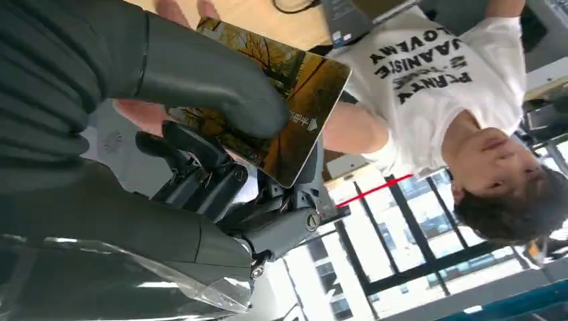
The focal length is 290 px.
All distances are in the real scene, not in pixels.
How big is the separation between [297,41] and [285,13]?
0.093 m

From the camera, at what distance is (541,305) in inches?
117.34

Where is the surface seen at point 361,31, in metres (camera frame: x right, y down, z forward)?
(0.172, -0.295, 0.649)

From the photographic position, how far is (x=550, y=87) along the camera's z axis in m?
2.129

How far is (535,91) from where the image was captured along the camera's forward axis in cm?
212.2

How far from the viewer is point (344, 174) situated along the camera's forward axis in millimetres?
2471

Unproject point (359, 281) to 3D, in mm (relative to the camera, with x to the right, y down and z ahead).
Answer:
(1165, 1868, 4530)

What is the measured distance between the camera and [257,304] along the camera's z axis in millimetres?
4275

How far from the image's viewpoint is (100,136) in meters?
1.120

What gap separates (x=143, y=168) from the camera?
1.082 meters

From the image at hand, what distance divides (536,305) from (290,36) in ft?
12.962

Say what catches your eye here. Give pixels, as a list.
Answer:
- card (294, 106)

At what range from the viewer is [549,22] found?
2075 millimetres
